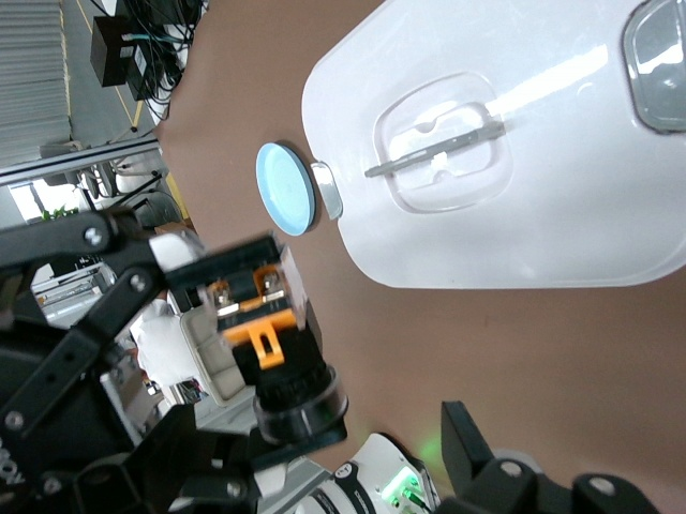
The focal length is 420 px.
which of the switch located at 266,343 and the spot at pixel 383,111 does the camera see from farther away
The spot at pixel 383,111
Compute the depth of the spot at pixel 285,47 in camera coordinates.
675 mm
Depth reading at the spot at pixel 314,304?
937 mm
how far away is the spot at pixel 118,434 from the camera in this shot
135 mm
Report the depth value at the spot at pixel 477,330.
579 mm
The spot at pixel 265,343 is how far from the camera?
134 mm
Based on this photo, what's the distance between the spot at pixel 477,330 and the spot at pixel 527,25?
419 mm
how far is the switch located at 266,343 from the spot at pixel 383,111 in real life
276 mm
